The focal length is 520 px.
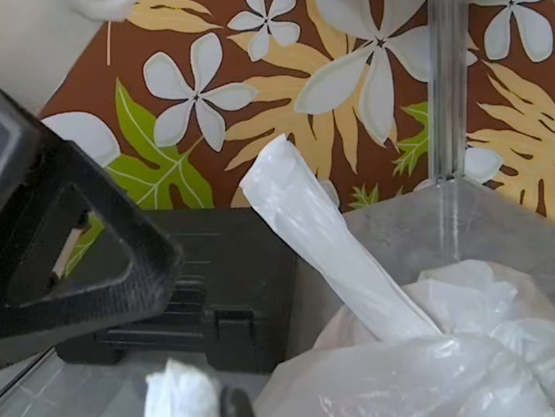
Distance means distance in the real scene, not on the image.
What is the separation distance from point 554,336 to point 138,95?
0.479 m

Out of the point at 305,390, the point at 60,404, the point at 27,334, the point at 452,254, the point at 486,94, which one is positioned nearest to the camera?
the point at 27,334

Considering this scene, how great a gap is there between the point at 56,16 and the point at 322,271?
0.704 ft

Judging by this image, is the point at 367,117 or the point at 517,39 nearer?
the point at 517,39

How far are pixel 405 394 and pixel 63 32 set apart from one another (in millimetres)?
220

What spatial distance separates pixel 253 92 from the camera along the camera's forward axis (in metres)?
0.672

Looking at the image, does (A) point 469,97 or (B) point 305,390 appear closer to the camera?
(B) point 305,390

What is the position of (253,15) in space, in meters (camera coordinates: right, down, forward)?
(-0.031, -0.226, 0.631)

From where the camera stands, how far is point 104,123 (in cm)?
60.3

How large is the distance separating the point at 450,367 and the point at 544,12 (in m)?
0.503

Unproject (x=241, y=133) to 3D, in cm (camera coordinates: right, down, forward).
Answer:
(-5.0, -9.5, 68.8)

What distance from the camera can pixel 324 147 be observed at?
0.751 m

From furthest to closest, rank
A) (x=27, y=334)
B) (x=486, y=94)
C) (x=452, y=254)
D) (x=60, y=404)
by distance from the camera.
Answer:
(x=486, y=94) > (x=452, y=254) > (x=60, y=404) > (x=27, y=334)

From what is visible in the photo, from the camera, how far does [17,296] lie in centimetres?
15.3

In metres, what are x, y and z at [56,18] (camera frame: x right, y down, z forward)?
(-0.074, -0.059, 0.159)

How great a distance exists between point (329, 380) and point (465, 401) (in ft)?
0.216

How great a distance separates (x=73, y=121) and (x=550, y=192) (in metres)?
0.592

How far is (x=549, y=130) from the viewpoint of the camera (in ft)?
2.196

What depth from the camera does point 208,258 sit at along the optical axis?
0.546 meters

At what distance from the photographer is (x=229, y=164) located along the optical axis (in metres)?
0.698

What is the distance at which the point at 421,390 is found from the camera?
10.79 inches

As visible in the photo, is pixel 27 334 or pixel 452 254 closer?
pixel 27 334

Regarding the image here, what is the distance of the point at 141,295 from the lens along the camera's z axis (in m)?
0.127
